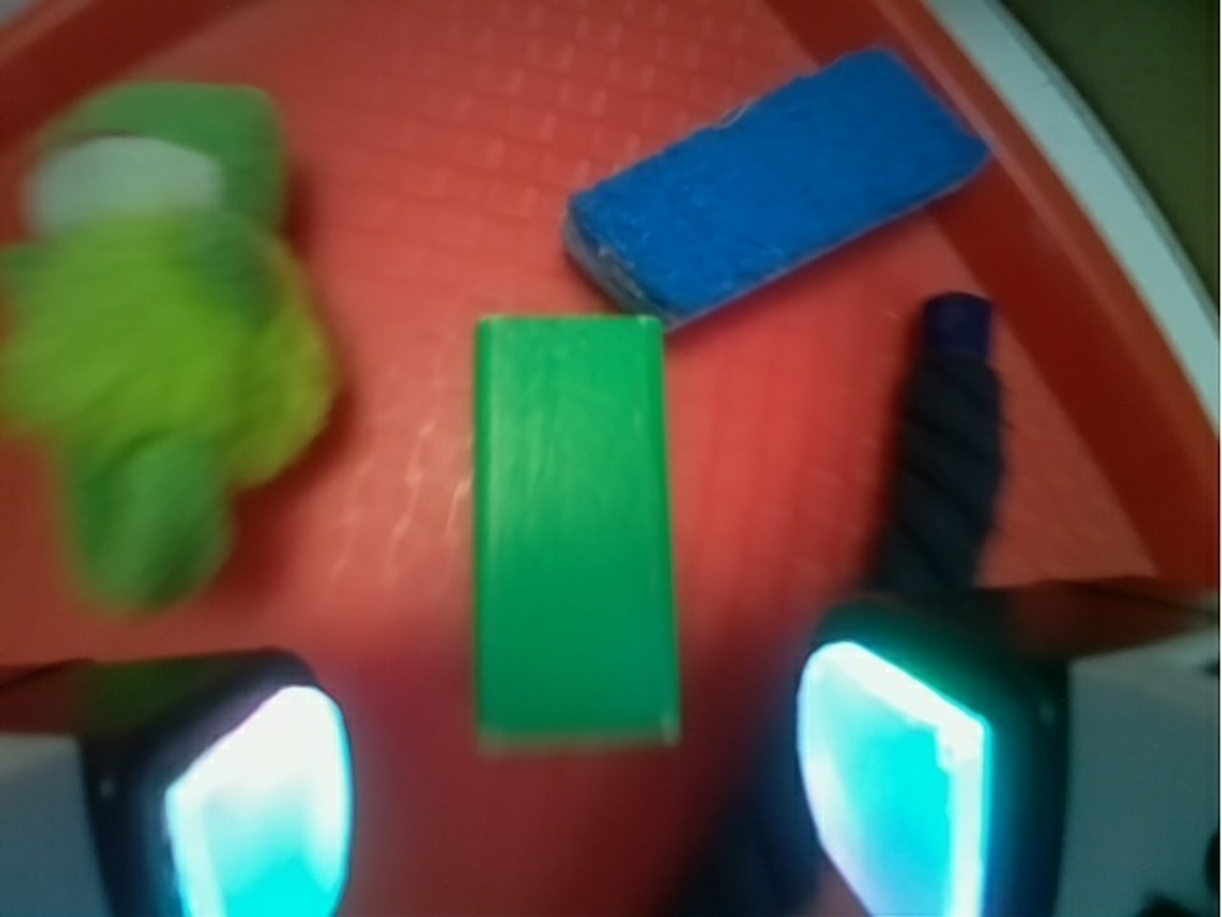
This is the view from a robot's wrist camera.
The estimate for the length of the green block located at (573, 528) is 0.062m.
